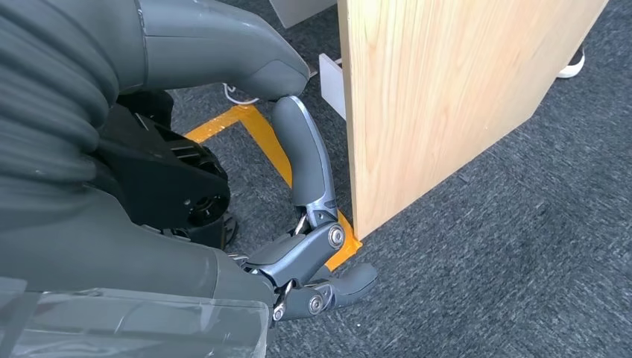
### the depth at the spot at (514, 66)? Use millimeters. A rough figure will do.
606

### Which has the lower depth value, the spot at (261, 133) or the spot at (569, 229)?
spot at (569, 229)

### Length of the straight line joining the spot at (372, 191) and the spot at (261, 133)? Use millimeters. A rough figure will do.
513

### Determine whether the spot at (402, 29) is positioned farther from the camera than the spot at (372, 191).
No

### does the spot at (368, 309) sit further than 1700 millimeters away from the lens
No

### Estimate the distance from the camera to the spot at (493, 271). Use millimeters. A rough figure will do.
731

